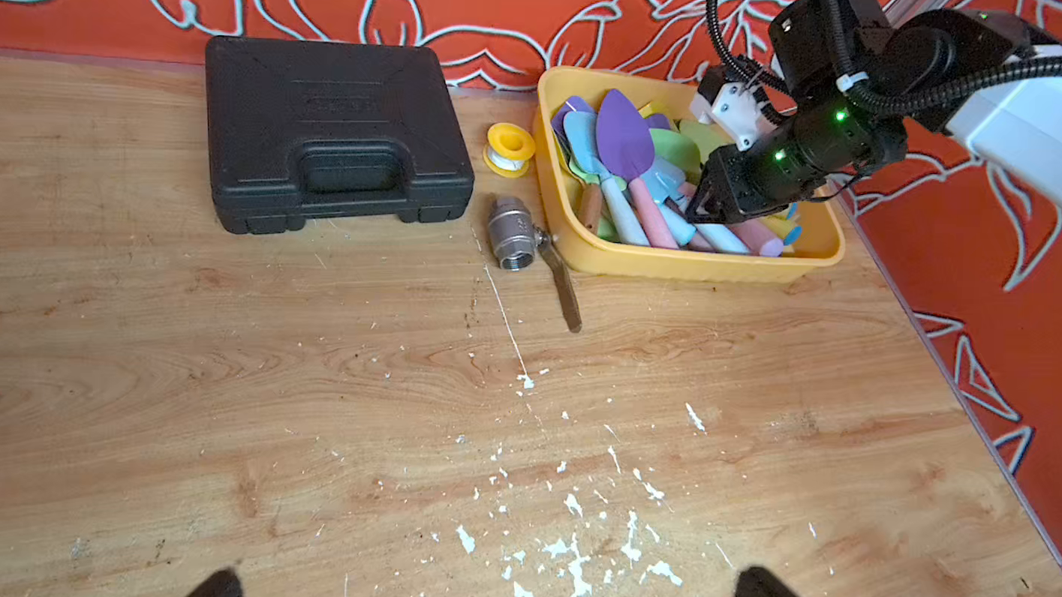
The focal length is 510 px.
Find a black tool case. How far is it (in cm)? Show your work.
Pixel: (334, 133)
Opposite edges: (208, 136), (458, 128)
Size in pixels = √((458 - 208)² + (136 - 128)²) = 250 px
Actual size ≈ 22.8 cm
Distance from the camera = focal length · actual size / size in pixels = 510 · 22.8 / 250 = 46.5 cm
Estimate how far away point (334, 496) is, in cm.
38.6
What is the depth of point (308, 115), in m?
0.468
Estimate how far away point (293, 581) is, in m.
0.353
